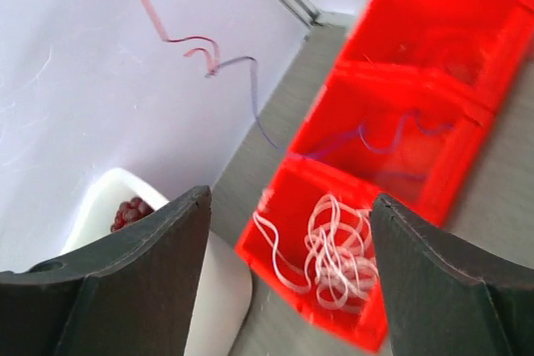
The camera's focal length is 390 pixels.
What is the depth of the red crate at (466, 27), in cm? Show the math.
Real span ≈ 18.0 cm
Opposite edges: (368, 5), (526, 50)
Span in pixels = √((526 - 368)² + (50 - 5)²) = 164 px
Depth = focal length · real span / span in pixels = 390 · 18.0 / 164 = 42.8 cm
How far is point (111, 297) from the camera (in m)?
0.072
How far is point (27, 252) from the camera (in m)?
0.614
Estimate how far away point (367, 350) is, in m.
0.332
